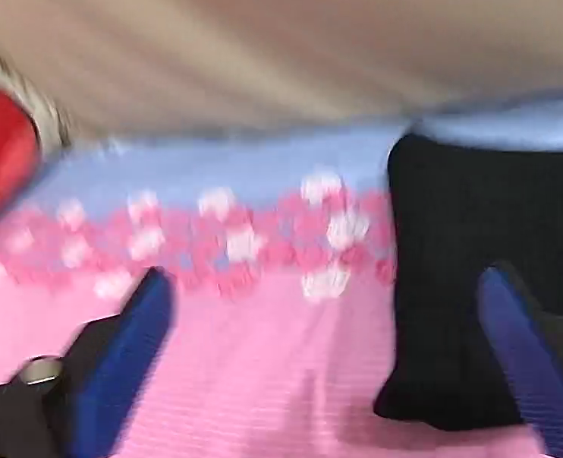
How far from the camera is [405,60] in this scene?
361 mm

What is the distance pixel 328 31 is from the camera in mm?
353

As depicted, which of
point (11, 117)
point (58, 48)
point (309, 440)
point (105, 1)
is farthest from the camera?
point (11, 117)

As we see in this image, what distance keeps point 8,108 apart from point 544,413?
2.030 feet

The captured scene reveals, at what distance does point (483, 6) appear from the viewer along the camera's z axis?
11.17 inches

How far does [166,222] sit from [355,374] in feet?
0.830

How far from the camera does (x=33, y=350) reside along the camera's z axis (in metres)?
0.365

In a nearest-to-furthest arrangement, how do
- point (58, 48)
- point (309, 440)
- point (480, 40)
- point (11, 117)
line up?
point (309, 440)
point (480, 40)
point (58, 48)
point (11, 117)

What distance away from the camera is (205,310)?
35.9 centimetres

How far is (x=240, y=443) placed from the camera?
0.267m

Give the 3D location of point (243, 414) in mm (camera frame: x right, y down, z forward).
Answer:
(-26, 119, 282)

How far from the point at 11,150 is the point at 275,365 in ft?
1.480

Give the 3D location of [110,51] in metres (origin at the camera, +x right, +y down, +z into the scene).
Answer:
(-0.184, -0.177, 0.439)

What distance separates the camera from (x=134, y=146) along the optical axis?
23.00 inches

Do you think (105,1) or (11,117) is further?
(11,117)

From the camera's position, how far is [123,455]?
0.276 meters

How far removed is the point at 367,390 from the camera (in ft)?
0.889

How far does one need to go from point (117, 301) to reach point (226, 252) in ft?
0.353

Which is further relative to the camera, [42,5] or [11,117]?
[11,117]

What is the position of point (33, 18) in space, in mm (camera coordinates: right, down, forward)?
(-273, -209, 410)

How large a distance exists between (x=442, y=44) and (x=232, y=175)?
0.250 meters

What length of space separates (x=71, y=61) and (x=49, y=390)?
1.574ft

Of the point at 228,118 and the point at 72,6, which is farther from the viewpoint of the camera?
the point at 228,118
